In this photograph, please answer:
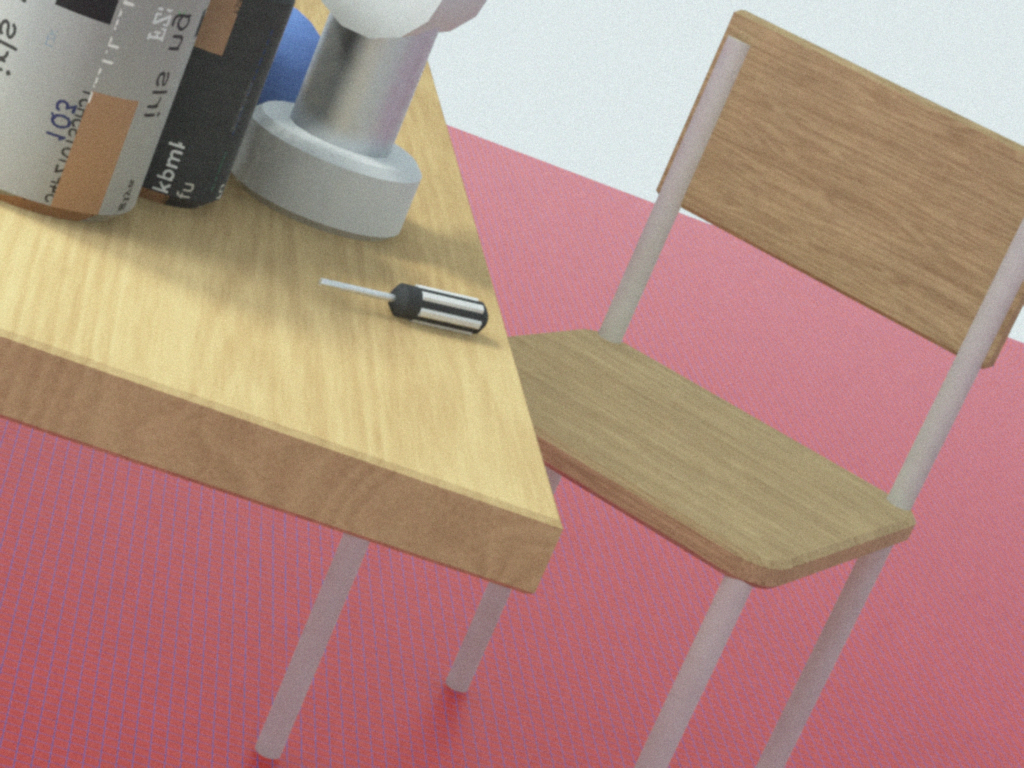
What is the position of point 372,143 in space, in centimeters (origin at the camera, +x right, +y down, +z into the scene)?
(-6.2, -10.7, 104.3)

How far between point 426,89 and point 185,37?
0.54 metres

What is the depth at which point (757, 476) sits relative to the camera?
7.719 feet

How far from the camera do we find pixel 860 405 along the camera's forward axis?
15.596 ft

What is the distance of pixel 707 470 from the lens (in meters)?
2.30

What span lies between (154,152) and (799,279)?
4.78 m

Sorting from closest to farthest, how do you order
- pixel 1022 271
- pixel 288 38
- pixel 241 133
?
pixel 241 133 → pixel 288 38 → pixel 1022 271

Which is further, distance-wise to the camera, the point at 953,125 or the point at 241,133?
the point at 953,125

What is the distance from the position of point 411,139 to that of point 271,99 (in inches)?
7.21

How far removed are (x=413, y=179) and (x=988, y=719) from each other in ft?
8.14

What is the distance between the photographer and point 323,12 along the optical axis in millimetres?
1531

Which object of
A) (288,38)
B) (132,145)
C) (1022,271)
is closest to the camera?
(132,145)

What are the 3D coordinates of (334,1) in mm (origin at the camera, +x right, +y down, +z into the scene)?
(-77, -166, 1015)

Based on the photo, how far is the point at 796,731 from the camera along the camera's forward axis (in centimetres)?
253.0

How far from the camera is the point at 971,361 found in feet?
7.88

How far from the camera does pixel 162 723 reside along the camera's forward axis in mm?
2385

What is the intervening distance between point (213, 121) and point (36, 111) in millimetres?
102

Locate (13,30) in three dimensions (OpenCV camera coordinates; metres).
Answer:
(-0.186, -0.132, 0.873)

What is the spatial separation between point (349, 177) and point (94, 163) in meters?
0.16

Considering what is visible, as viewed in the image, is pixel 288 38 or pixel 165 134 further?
pixel 288 38

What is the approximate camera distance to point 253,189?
1.04 m

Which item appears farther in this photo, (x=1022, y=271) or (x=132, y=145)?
(x=1022, y=271)

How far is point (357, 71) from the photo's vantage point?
3.375ft
